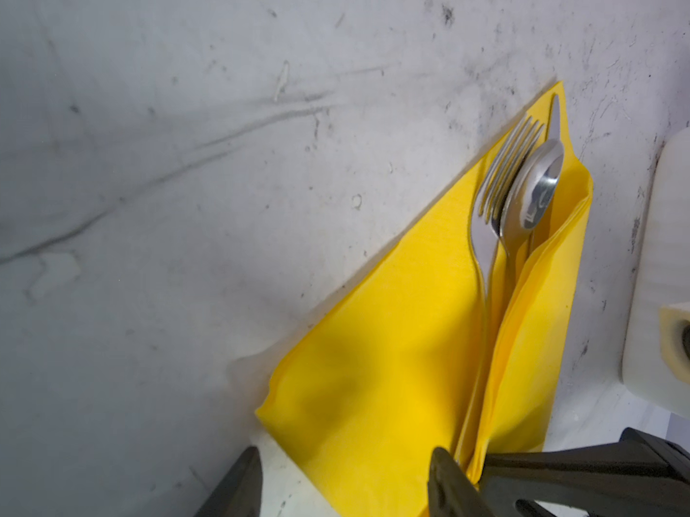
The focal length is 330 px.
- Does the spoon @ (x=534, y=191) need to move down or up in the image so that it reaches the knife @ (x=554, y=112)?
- up
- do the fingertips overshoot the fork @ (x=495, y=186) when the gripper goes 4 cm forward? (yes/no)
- no
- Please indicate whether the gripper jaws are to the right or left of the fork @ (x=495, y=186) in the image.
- left
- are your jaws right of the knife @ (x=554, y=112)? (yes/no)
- no
